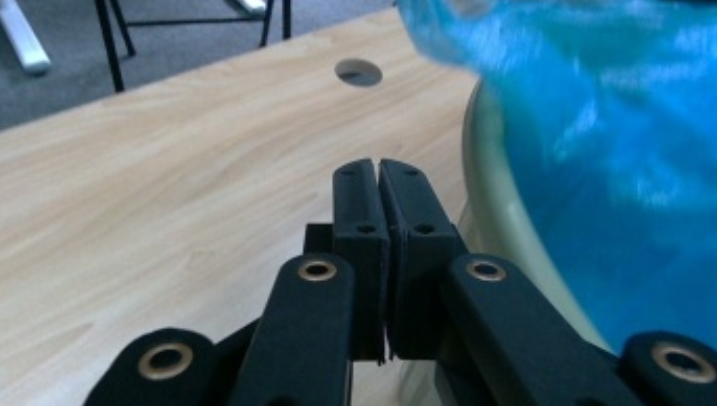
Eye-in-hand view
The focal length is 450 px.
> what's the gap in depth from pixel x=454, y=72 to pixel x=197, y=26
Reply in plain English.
That's about 100.3 cm.
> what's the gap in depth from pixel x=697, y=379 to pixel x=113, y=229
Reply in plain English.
That's about 24.8 cm.
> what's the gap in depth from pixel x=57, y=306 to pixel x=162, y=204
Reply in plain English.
That's about 5.9 cm.
